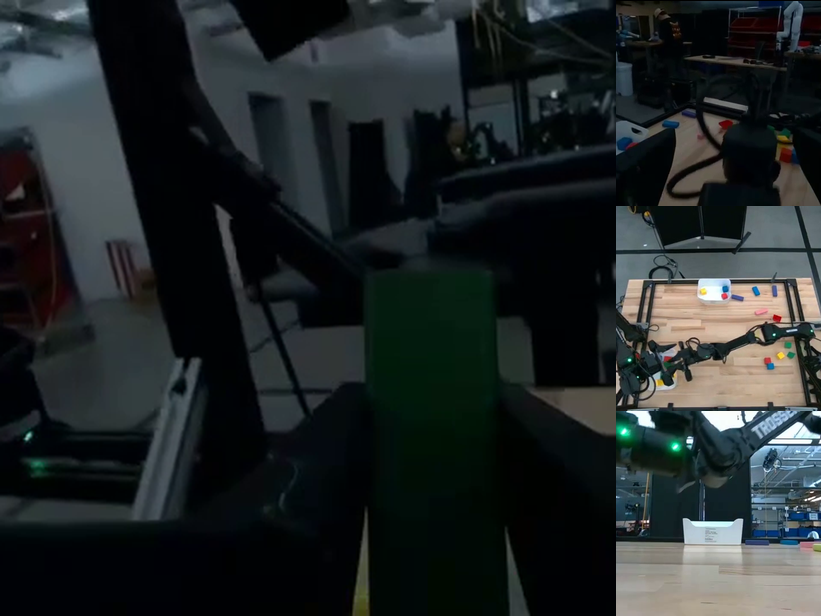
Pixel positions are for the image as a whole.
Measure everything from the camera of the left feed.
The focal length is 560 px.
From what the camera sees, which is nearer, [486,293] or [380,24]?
[486,293]

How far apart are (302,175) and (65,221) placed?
2033 mm

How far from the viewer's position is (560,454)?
71 millimetres

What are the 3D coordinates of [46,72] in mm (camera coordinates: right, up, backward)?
(-2003, 1827, -4594)

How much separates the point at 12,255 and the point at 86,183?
2.583 feet

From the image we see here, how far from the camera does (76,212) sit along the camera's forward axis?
479.8 centimetres

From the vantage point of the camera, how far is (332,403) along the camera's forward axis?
0.309 feet

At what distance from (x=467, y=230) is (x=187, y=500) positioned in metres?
0.490

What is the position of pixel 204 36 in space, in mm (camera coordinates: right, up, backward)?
(-894, 2390, -5052)

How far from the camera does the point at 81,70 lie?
15.107ft

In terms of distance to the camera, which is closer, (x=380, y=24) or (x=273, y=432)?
(x=273, y=432)

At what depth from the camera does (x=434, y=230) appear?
2.469 ft

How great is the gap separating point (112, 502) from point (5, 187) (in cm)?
480.9

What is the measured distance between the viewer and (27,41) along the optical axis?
4.555m

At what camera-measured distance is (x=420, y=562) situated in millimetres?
86

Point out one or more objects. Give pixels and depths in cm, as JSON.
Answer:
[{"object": "green bar", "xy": [428, 427], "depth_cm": 8.8}]

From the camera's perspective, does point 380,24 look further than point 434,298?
Yes

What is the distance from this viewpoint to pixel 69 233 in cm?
481.7
